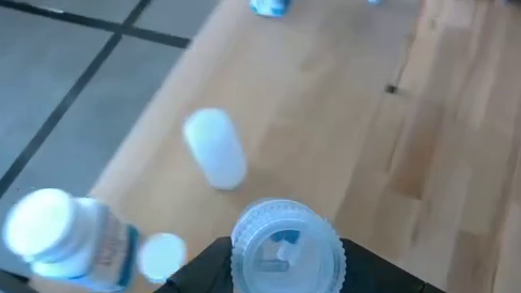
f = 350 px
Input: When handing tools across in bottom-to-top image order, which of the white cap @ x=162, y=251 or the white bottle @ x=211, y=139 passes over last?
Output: The white bottle
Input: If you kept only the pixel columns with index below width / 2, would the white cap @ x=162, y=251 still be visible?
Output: Yes
